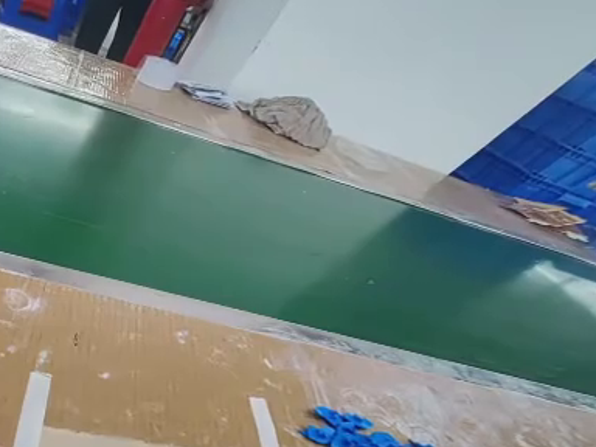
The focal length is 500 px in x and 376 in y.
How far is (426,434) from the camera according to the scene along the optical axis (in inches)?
18.54

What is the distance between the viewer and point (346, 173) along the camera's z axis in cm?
123.6

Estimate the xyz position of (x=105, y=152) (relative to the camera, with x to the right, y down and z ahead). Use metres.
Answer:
(-0.738, -0.404, 2.041)

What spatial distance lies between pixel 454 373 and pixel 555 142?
1.675 meters

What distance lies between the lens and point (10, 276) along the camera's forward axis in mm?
358

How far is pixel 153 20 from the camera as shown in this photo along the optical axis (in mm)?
1813

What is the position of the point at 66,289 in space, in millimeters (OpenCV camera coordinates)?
(-178, 61, 381)

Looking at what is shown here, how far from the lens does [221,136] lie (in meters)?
1.025

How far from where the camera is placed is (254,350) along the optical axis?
1.465ft

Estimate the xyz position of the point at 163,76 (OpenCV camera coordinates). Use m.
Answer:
(-0.294, -0.425, 1.210)

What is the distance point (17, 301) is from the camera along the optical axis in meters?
0.333

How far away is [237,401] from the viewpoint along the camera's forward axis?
371mm

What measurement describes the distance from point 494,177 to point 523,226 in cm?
71.8

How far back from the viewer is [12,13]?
9.010ft
